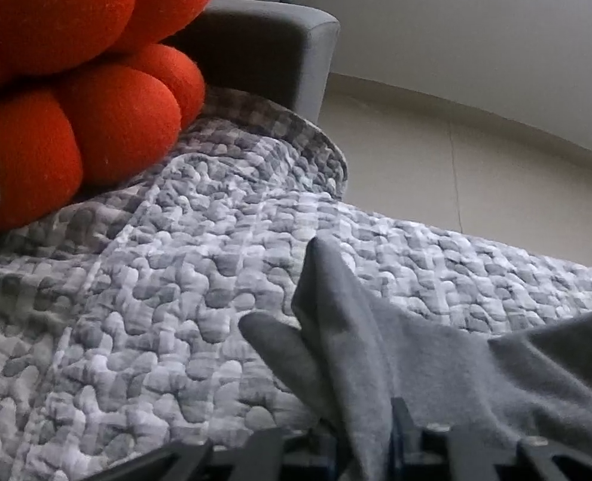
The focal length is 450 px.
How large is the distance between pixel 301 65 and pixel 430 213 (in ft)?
2.853

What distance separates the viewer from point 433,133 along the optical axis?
1.822 metres

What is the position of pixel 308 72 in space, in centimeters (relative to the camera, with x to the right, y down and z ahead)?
(1.0, -21.7, 54.9)

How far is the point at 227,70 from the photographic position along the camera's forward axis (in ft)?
1.805

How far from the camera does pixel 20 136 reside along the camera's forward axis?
0.998ft

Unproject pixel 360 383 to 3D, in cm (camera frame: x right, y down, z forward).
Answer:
(1.9, 4.4, 13.2)

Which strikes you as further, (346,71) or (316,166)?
(346,71)

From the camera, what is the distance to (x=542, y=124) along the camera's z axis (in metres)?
1.906

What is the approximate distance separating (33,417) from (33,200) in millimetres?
184

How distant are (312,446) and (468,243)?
12.84 inches

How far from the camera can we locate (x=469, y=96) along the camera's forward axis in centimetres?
195.0

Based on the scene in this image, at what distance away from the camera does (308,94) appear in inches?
23.62

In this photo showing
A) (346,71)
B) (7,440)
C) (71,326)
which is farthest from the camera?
(346,71)

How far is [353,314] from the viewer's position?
152mm

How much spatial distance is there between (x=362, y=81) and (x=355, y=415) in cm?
209.8

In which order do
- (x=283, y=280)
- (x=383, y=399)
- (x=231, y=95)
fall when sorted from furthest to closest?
(x=231, y=95), (x=283, y=280), (x=383, y=399)

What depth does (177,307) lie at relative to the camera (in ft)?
0.857

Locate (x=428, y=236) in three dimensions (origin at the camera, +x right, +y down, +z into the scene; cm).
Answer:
(11.6, -0.5, 38.2)

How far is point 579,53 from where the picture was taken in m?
1.664

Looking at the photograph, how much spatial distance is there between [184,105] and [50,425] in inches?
13.54

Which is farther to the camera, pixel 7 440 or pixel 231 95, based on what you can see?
pixel 231 95

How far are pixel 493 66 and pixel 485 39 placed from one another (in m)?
0.134
